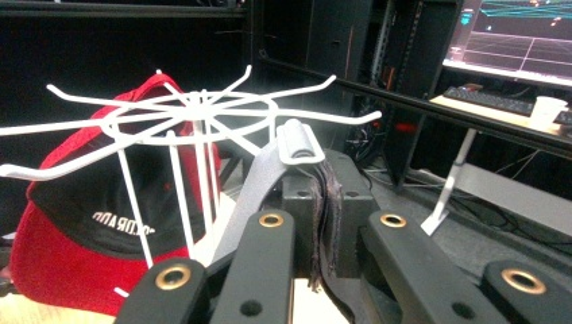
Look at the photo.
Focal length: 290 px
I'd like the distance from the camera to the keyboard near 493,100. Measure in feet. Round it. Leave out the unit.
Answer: 4
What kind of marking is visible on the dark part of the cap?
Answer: White lettering is visible on the dark part of the cap.
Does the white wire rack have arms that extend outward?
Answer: Yes, it does.
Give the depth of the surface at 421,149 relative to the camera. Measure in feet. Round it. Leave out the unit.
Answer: 7
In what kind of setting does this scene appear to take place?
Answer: The scene appears to be an indoor workspace with desks and dark equipment frames.
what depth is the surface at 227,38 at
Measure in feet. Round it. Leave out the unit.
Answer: 5
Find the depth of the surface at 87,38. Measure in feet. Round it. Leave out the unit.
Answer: 3
